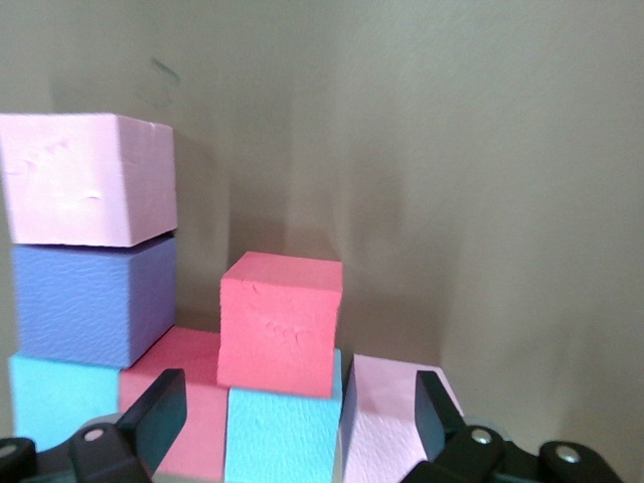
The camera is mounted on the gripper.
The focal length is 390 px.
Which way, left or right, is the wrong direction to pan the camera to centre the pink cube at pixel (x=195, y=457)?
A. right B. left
A.
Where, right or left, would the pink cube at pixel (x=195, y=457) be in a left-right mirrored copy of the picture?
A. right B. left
A.
